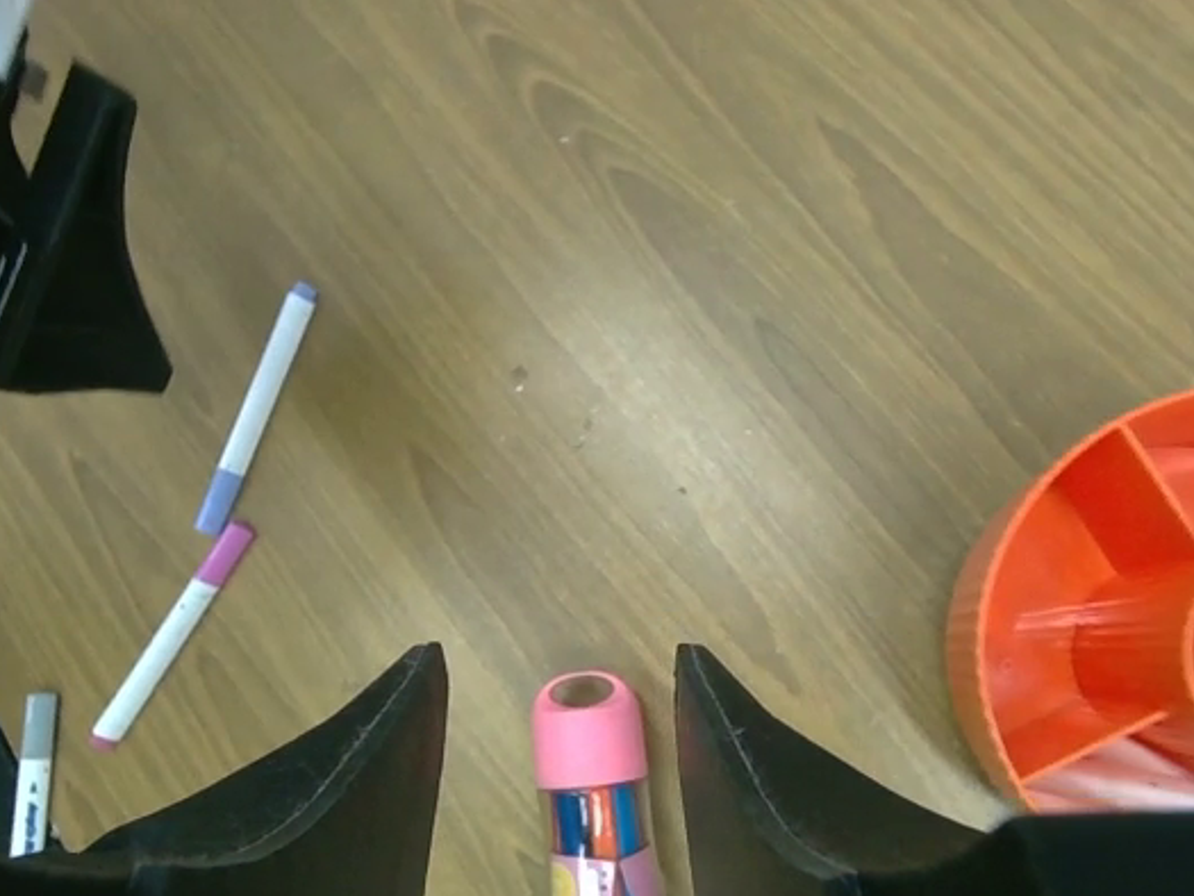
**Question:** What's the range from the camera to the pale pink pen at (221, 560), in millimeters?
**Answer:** Around 402 mm

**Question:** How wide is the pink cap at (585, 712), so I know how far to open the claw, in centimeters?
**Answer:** Around 3.9 cm

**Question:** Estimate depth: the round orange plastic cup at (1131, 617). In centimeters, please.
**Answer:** Around 25.4 cm

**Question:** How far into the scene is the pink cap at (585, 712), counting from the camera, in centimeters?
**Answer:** Around 32.4 cm

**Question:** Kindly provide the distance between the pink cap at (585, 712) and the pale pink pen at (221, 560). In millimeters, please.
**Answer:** Around 191 mm

